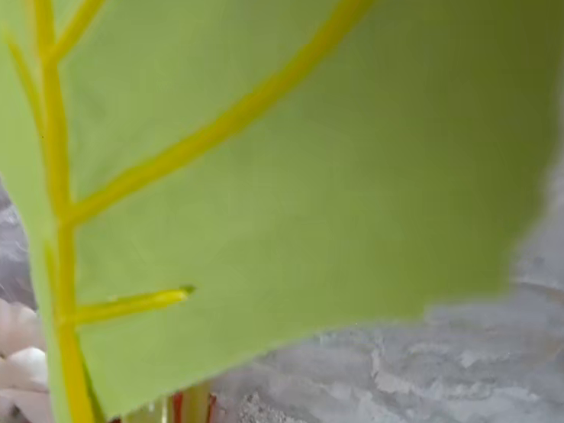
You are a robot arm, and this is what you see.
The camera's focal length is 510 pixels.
Query: Camera distance of point [533, 324]? Use a full sentence.
Result: Point [533, 324] is at a depth of 21.4 cm.
Query: From where this photo was taken, how far away is point [348, 369]? Use a full sentence.
Result: The z-distance from the camera to point [348, 369] is 22.2 cm.
Query: What's the depth of point [327, 376] in this frame? Use a full sentence.
Result: The distance between the lens and point [327, 376] is 22.3 cm.
Query: Could you tell me how far apart point [455, 333] and point [533, 324] really are? Use a full sentence.
Result: Point [533, 324] lies at a distance from point [455, 333] of about 2.5 cm.
Query: Is point [563, 217] more than 40 cm from where the picture was taken?
Result: Nope
Query: How far is point [558, 218] from where the picture was taken? Use a full sentence.
Result: The camera sees point [558, 218] at a depth of 23.1 cm.
